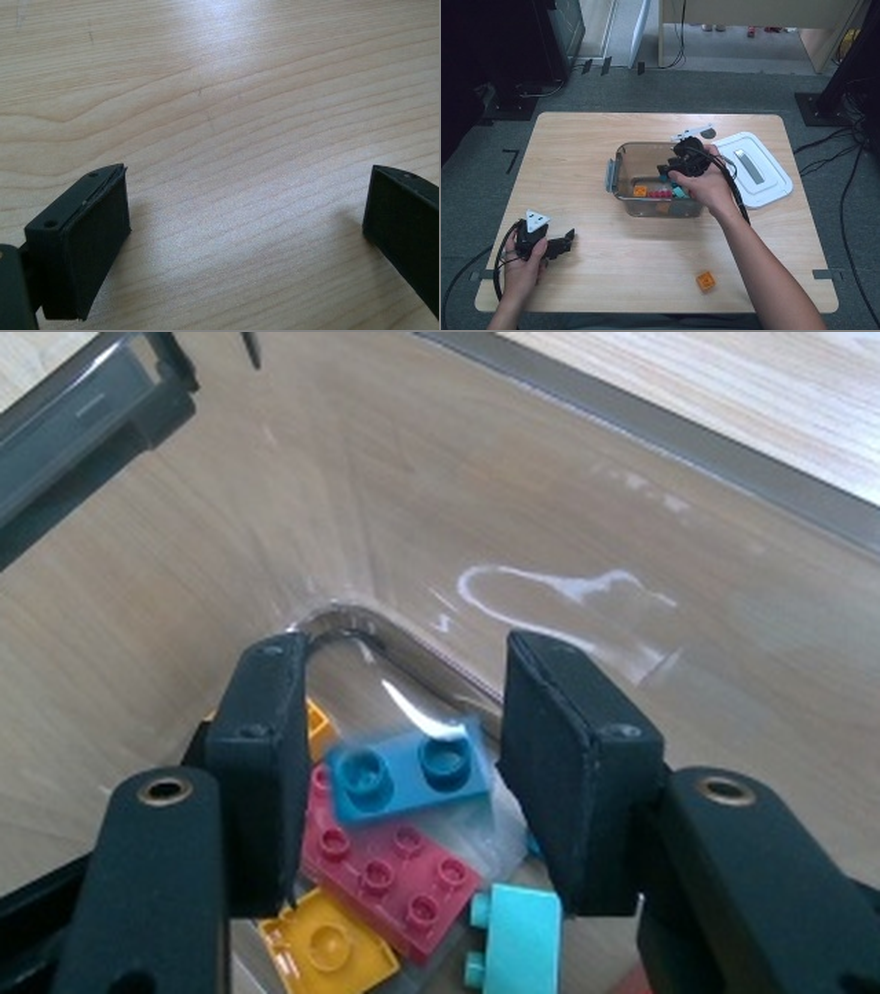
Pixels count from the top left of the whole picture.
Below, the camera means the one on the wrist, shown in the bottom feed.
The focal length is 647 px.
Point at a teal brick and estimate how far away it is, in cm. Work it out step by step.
Position in the image: (514, 927)
Opposite edges: (484, 943), (558, 943)
Size in pixels = 558 - 484 = 74 px
Real size ~ 2.0 cm
Depth = focal length * real size / size in pixels = 647 * 2.0 / 74 = 17.5 cm
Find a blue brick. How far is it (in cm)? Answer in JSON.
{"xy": [410, 773], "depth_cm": 20.0}
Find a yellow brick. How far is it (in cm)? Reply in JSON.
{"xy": [327, 945], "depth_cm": 19.0}
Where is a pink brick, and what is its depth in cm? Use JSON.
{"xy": [389, 861], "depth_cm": 19.0}
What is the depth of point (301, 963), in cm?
18.7
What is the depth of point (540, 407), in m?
0.285
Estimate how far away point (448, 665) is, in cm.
23.5
